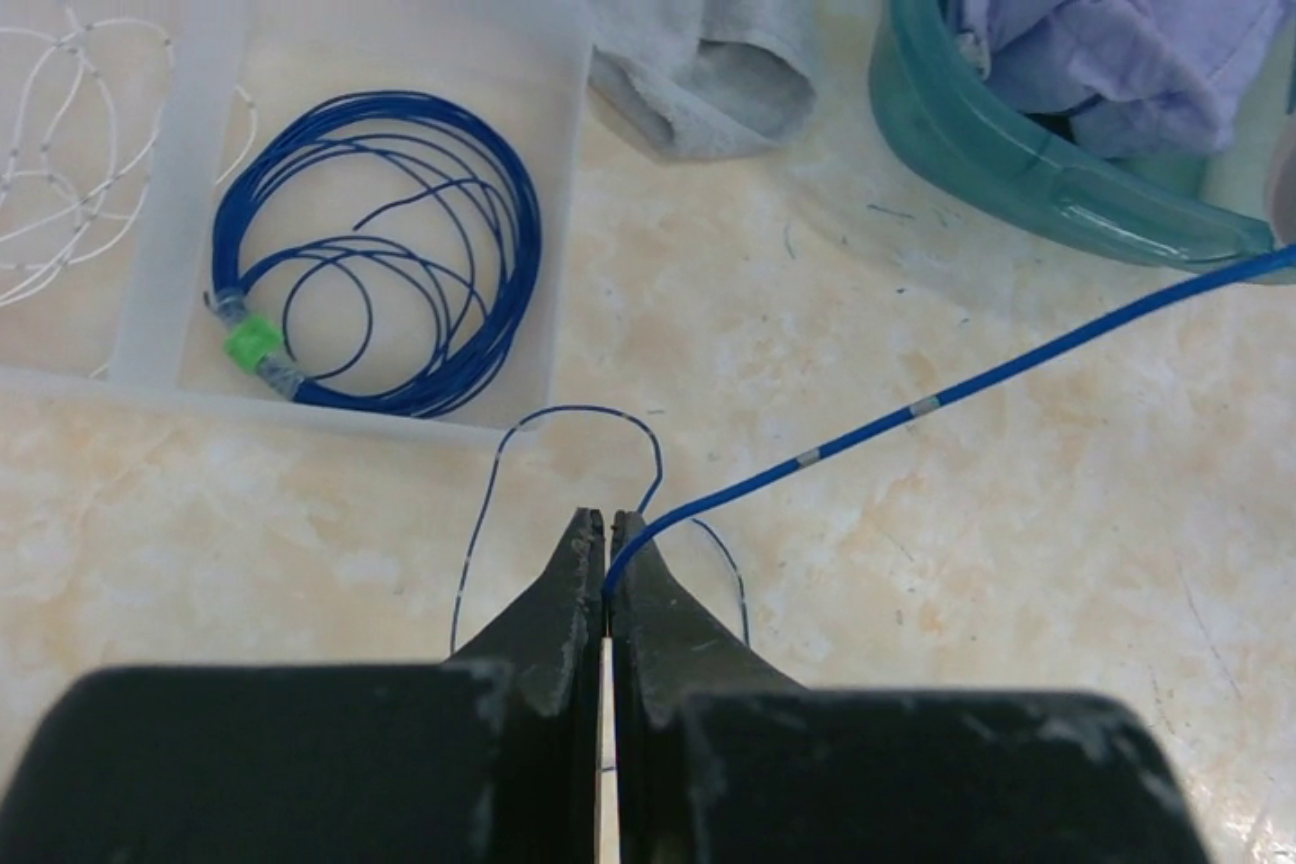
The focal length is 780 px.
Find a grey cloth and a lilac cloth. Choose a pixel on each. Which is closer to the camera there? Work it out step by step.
Grey cloth: at (701, 62), depth ≈ 35.2 cm
Lilac cloth: at (1161, 54), depth ≈ 31.2 cm
Comparison: 31.2 < 35.2
Closer: lilac cloth
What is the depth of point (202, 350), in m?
0.30
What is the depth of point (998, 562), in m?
0.35
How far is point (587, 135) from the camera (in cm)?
35.2
